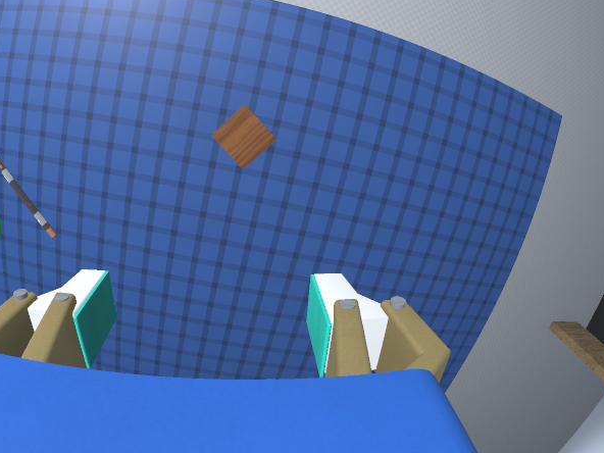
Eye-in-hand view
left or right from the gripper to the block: Right
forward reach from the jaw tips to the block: 27.2 cm
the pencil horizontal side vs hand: Left
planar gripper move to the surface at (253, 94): Right: 2.1 cm / up: 6.7 cm
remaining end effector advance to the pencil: 30.2 cm
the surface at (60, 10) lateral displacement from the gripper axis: Left: 21.1 cm
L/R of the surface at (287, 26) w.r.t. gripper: Right
